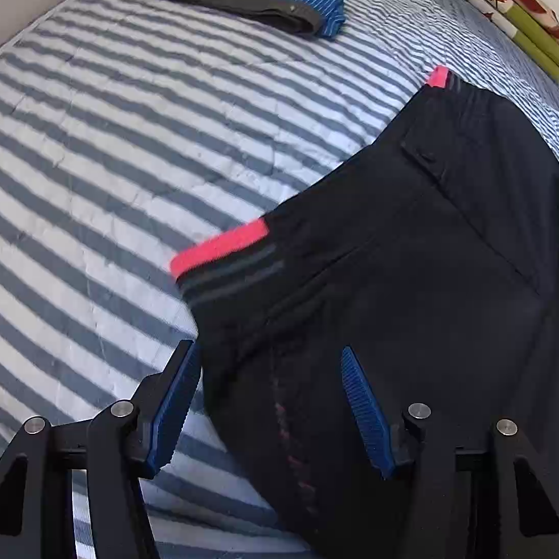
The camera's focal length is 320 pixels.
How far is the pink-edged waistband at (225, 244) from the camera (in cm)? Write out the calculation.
Actual span ≈ 5.5 cm
Opposite edges: (169, 269), (266, 226)
Apparent span = √((266 − 169)² + (269 − 226)²) = 106 px
Depth = focal length × actual span / apparent span = 320 × 5.5 / 106 = 16.6 cm
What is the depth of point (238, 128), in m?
0.18
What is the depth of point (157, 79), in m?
0.18
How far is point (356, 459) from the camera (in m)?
0.13
